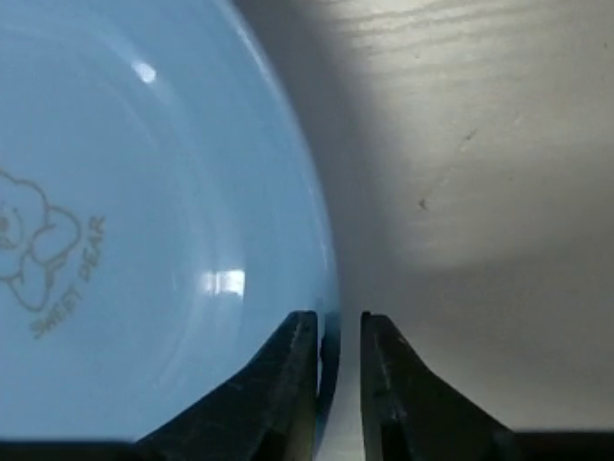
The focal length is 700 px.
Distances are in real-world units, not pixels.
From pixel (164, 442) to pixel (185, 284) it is 86 millimeters.
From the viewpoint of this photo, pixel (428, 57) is 140 millimeters away.
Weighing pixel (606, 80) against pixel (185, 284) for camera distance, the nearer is pixel (606, 80).
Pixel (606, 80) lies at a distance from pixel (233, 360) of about 102 millimeters.
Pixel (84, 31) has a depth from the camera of 155 millimeters.
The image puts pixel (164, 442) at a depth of 81 millimeters.
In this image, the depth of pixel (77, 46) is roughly 156 millimeters.
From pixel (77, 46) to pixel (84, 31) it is 4 millimeters.
